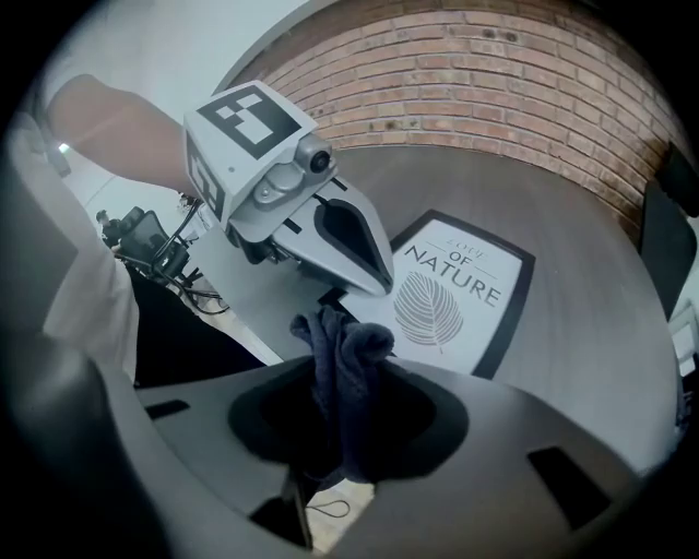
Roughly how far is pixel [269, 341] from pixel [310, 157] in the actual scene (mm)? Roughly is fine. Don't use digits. one hundred sixty-six millimetres
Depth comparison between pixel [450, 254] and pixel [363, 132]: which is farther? pixel [363, 132]
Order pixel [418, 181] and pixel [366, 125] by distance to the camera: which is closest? pixel [418, 181]
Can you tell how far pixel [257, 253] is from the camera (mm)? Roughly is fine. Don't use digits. one hundred twenty-three millimetres
